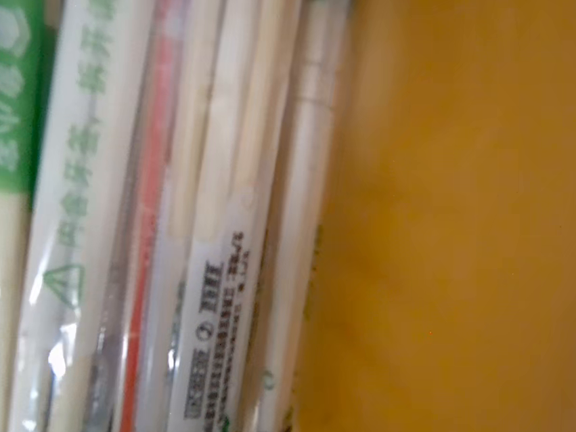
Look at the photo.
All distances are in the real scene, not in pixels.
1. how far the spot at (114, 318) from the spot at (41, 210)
About 2.2 cm.
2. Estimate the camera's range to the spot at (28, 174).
About 7.5 cm.
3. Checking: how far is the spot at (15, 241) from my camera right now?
About 7.6 cm.
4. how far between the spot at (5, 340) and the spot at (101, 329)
About 1.7 cm.
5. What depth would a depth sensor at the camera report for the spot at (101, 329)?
About 8.1 cm.
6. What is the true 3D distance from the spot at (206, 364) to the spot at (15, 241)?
About 3.9 cm.
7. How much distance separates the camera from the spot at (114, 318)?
About 8.1 cm.
